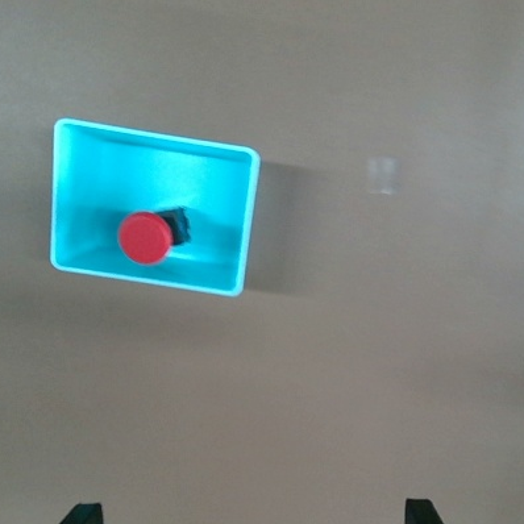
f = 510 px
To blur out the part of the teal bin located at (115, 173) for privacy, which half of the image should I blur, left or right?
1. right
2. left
2. left

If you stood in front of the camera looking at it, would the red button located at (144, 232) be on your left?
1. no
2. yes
1. no

